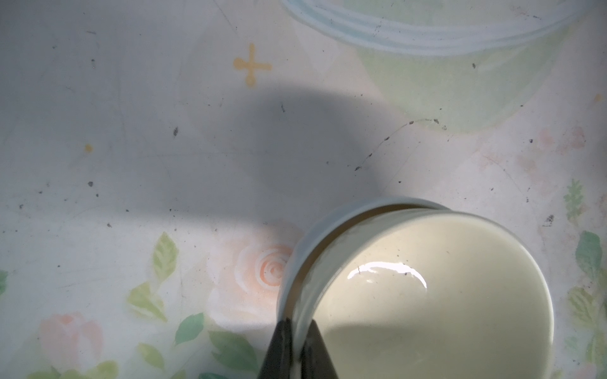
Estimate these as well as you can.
The gap between the jaw tips and the cream bowl located at (427,296) is about 8.2 cm.
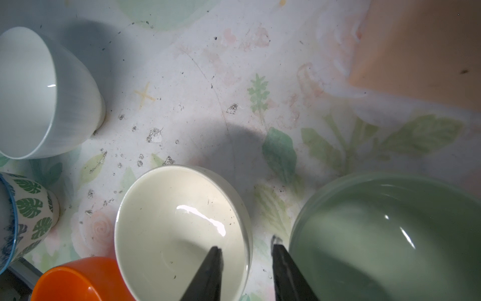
The gap between the jaw tips and the pale green bowl located at (390,234) is about 12.6 cm.
